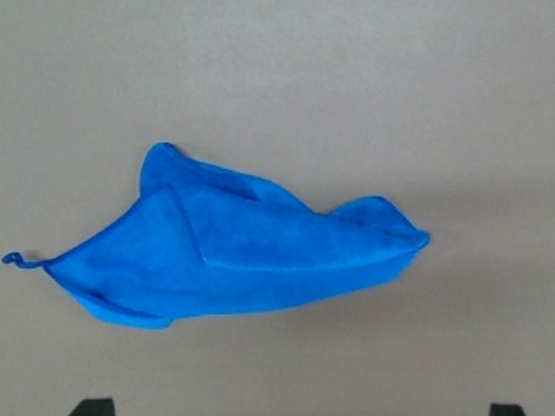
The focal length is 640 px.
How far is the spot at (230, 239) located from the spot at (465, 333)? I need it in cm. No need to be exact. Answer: ~23 cm
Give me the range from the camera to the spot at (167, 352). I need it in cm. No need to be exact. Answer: ~60 cm
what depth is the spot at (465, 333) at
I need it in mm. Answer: ~561 mm
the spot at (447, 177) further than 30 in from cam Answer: no
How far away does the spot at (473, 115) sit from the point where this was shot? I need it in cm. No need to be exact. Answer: ~53 cm
